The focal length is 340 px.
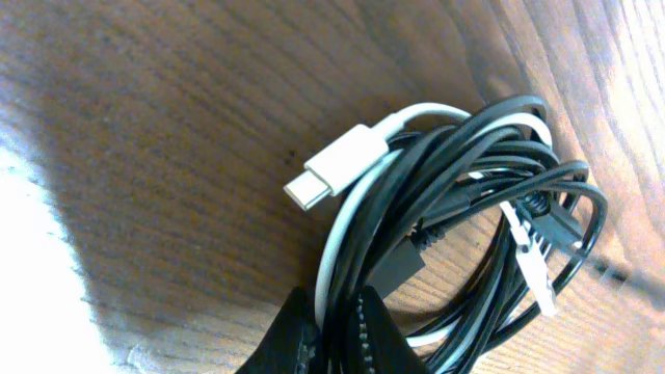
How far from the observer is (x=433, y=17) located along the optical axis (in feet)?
0.298

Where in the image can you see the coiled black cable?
[488,197]

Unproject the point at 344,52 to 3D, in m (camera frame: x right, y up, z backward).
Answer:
(0.002, 0.033, -0.083)

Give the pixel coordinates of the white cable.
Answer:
(426, 108)

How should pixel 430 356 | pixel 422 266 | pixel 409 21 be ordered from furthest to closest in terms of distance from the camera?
pixel 430 356 > pixel 422 266 > pixel 409 21

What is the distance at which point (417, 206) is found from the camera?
91 mm

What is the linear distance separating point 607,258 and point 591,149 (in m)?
0.080

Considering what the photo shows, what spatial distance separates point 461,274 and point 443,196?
0.045m

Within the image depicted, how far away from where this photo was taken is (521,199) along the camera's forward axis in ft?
0.398

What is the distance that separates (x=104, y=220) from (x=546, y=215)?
13.9 cm

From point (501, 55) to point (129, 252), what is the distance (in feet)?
0.386

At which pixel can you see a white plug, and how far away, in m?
[324, 174], 0.083 m

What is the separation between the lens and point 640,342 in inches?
10.16

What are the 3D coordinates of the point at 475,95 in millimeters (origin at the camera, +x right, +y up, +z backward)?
(44, 29, -106)

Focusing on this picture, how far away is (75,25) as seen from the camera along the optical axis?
6.0cm

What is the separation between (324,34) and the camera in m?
0.080

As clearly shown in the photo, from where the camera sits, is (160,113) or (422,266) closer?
(160,113)

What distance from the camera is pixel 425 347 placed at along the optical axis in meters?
0.132

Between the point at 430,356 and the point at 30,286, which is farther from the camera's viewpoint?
the point at 430,356

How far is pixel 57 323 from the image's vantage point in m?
0.074
